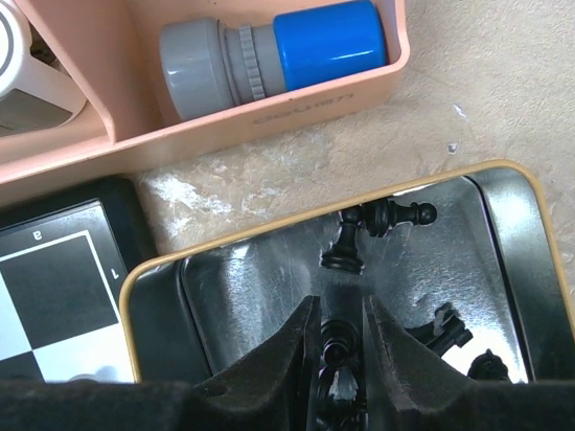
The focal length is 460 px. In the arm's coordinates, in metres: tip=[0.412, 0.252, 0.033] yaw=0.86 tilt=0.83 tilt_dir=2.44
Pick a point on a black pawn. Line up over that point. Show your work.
Black pawn: at (385, 213)
Spot straight below the gripper: (342, 297)
Gap right in the picture ≈ 0.014 m
Gap up in the picture ≈ 0.029 m
Picture right, in the arm's axes = (cos(yaw), sin(yaw)) = (cos(0.86), sin(0.86)) = (0.652, 0.758)
Picture up, in the arm's axes = (-sin(yaw), cos(yaw)) = (-0.758, 0.652)
Move = gap right × picture right + gap up × picture up = 0.014 × (0.652, 0.758) + 0.029 × (-0.758, 0.652) = (-0.013, 0.030) m
Target = tip + move = (0.412, 0.252) + (-0.013, 0.030) = (0.399, 0.282) m
Length of the move = √((-0.013)² + 0.030²) = 0.033 m
Lined up before the move (within 0.02 m)? 0.033 ≥ 0.02, so no
